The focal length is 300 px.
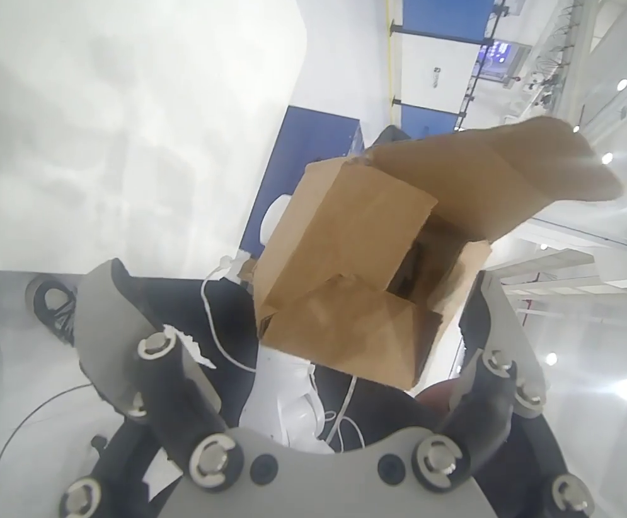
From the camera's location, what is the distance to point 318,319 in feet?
0.40

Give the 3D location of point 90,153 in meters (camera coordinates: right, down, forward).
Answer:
(-0.252, -0.119, 0.344)

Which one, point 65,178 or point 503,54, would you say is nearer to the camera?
point 65,178

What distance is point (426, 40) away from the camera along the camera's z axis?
3371 millimetres

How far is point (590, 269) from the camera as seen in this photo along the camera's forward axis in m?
5.50

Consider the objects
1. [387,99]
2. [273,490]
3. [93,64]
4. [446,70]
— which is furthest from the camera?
[387,99]

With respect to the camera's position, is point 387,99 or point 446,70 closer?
point 446,70

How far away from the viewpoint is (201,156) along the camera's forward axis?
51.0 cm

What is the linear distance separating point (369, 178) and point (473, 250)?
0.182 ft

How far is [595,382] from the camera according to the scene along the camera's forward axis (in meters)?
4.97

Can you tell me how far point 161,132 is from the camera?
422 mm

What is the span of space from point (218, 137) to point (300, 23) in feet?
1.13

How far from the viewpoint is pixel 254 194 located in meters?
0.70

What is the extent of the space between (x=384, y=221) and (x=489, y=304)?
47 millimetres

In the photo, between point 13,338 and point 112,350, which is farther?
point 13,338

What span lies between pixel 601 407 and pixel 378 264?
722.1 cm

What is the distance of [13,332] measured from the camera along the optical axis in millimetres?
933

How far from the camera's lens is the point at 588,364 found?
17.178ft

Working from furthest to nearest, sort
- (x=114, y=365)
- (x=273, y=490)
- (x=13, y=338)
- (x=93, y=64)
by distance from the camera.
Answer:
(x=13, y=338)
(x=93, y=64)
(x=114, y=365)
(x=273, y=490)

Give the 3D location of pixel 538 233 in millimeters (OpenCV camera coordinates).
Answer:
(4332, -487, 5438)

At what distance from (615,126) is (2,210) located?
6.71 m

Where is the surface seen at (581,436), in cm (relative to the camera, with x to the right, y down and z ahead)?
(467.4, 310.3, 465.8)

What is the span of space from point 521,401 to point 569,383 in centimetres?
766.5
